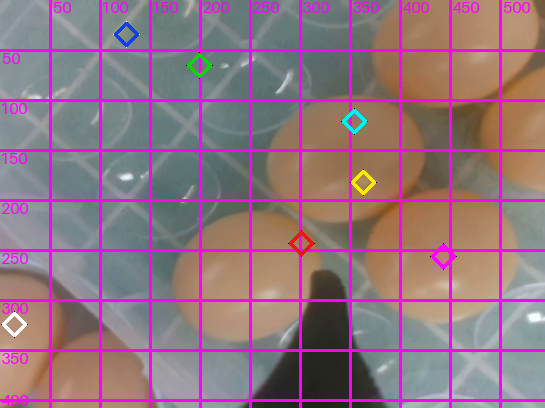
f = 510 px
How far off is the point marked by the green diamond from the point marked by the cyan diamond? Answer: 7.8 centimeters
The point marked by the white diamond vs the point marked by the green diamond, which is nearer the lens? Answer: the point marked by the white diamond
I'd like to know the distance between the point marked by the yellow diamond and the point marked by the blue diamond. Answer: 12.2 centimeters
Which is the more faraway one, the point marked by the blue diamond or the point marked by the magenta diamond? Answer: the point marked by the blue diamond
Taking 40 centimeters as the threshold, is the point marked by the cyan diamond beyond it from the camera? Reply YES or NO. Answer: NO
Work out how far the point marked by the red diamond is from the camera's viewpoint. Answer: 17.2 centimeters
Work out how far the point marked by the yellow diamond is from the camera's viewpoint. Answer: 17.0 centimeters
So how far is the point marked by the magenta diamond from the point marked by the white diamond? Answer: 14.2 centimeters
